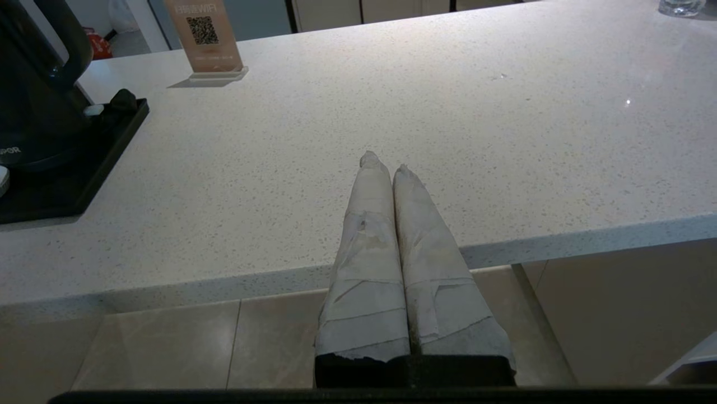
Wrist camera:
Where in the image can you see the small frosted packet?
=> not in frame
From the camera, how far is the point at 467,74 (meters)?
=> around 0.542 metres
Give a pixel on the tray, and its distance along the optical axis in meters.
=> 84,173, 0.444 metres
whats closer to the camera the point at 273,359 or the point at 129,30
=> the point at 273,359
